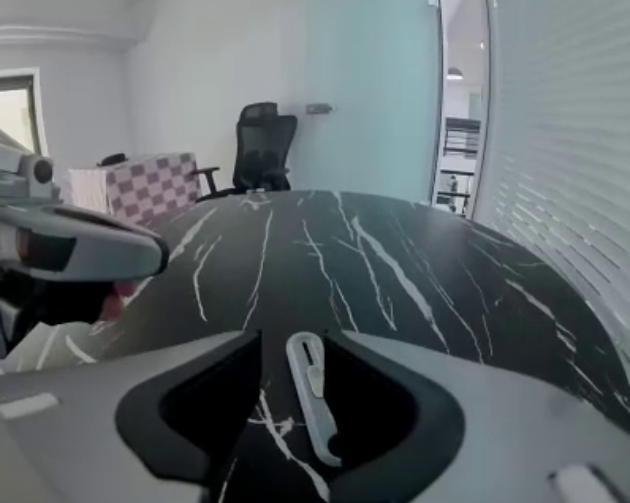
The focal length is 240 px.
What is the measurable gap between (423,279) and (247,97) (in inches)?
75.34

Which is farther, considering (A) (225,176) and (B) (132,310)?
(A) (225,176)

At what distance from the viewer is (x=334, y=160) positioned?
5.393 feet

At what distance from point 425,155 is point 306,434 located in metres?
1.696

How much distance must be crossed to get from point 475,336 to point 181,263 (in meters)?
0.376

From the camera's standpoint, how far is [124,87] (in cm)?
185.7

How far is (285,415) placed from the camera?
0.156m

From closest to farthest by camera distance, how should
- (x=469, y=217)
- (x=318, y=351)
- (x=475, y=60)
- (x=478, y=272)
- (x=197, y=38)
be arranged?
1. (x=318, y=351)
2. (x=478, y=272)
3. (x=469, y=217)
4. (x=197, y=38)
5. (x=475, y=60)

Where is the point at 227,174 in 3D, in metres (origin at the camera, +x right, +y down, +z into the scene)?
(-0.787, -0.677, 1.976)

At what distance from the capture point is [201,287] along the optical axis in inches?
11.04

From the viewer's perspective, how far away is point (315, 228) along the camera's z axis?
42.7 centimetres

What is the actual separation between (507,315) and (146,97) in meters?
3.054

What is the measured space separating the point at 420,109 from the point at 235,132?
4.716ft

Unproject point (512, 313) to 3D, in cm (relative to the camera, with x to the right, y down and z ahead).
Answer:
(21.2, 7.3, 22.1)

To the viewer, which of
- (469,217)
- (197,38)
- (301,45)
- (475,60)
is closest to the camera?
(469,217)

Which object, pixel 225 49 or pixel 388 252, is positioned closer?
pixel 388 252

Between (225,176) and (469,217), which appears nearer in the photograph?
(469,217)

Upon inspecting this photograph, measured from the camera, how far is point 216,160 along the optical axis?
6.377 feet

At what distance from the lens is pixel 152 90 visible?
5.870 feet

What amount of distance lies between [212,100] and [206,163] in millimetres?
583

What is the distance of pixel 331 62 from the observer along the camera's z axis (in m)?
1.312

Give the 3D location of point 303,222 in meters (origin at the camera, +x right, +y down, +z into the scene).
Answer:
(-0.022, -0.056, 0.452)

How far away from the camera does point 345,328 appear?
229mm
